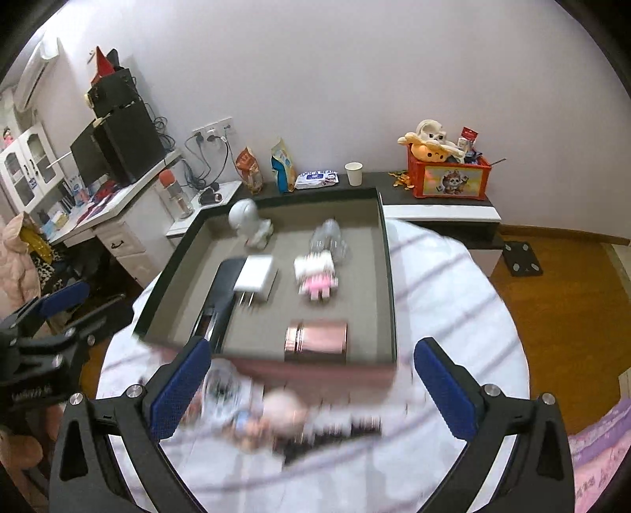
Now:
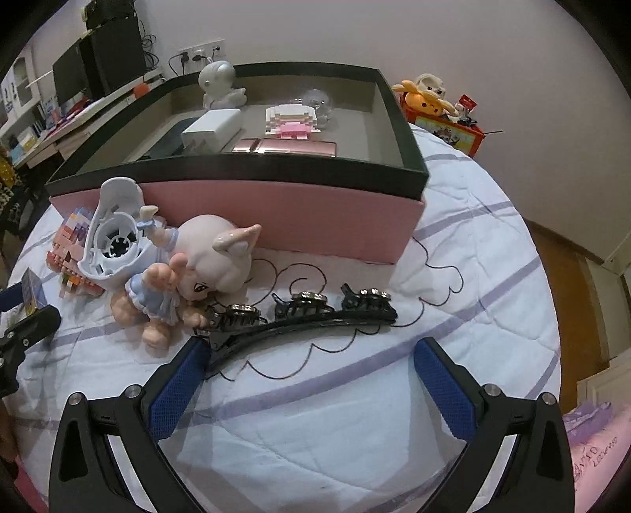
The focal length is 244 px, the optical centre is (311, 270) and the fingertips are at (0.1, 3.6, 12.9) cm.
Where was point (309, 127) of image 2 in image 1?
[330, 279]
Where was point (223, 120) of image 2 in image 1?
[264, 276]
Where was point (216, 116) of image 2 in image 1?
[255, 266]
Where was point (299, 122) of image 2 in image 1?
[321, 276]
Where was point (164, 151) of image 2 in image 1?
[221, 303]
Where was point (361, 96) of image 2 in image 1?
[368, 213]
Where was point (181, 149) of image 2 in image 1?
[235, 299]
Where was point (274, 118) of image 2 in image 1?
[303, 274]
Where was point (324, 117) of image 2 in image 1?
[340, 251]
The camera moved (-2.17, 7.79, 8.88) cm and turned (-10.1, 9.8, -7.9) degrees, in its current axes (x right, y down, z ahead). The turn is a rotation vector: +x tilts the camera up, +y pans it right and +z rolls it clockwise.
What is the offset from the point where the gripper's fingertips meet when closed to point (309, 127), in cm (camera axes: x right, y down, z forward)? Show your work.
Match in image 1: (330, 279)
Lens distortion: too large to triangulate
Estimated depth ≈ 17.0 cm
Right of the camera ≈ -0.1 cm
Down from the camera ≈ -11.4 cm
From the fingertips = (right, down, depth) - fingertips = (-0.1, -11.4, 17.0) - (0.1, 3.6, 12.9) = (-0.2, -15.0, 4.1) cm
Is that point where the fingertips would close? no
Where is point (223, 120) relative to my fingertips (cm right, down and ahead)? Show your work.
Match in image 1: (264, 276)
Lens distortion: too large to triangulate
Estimated depth ≈ 17.4 cm
Right of the camera ≈ -7.6 cm
Down from the camera ≈ -13.1 cm
From the fingertips = (right, down, depth) - fingertips = (-7.6, -13.1, 17.4) - (0.1, 3.6, 12.9) = (-7.7, -16.7, 4.5) cm
Is that point where the fingertips would close? no
